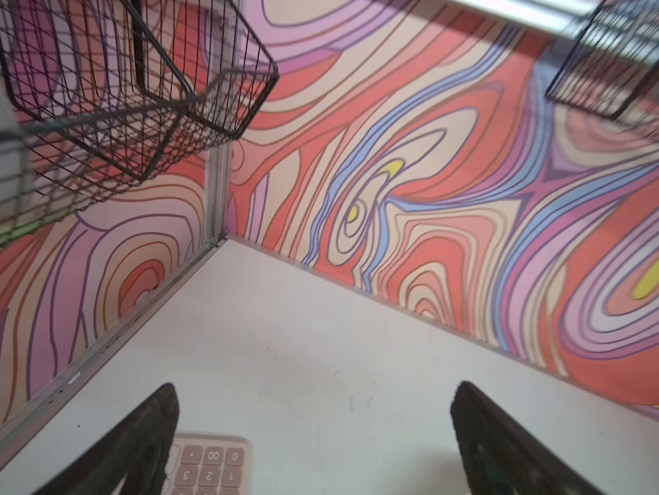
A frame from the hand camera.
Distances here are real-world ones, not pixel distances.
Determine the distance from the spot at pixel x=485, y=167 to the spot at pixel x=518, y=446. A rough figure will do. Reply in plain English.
Roughly 458 millimeters in a straight line.
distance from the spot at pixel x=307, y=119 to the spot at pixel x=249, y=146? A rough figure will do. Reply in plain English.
About 124 millimeters apart.
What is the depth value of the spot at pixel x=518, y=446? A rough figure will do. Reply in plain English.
Depth: 70 millimeters.
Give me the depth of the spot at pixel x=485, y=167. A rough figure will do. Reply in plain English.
I'd estimate 450 millimeters.
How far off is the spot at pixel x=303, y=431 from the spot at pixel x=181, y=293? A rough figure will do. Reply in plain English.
My estimate is 269 millimeters.
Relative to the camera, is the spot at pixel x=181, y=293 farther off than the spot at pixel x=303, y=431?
Yep
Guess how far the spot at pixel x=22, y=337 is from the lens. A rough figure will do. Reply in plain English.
Approximately 279 millimeters.
